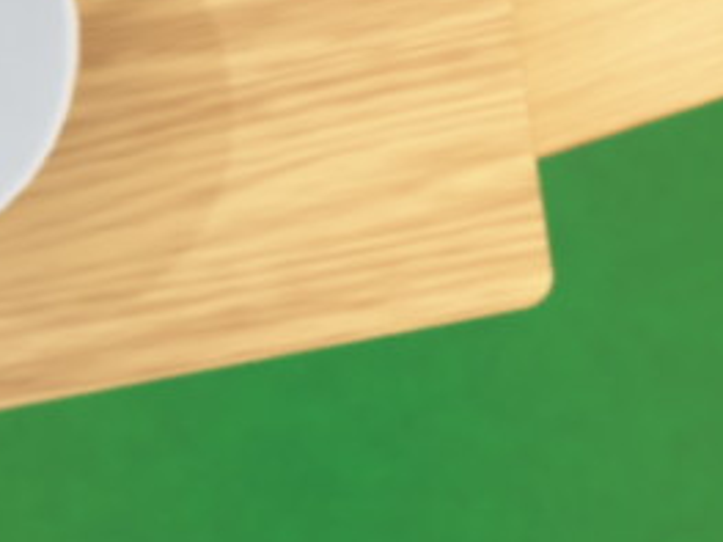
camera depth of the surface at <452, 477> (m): 1.5
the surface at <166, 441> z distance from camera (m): 1.5
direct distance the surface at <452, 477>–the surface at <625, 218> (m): 0.5
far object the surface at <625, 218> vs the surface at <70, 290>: surface at <625, 218>
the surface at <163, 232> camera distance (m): 0.5
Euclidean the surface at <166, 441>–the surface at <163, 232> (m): 1.1
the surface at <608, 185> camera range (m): 1.4
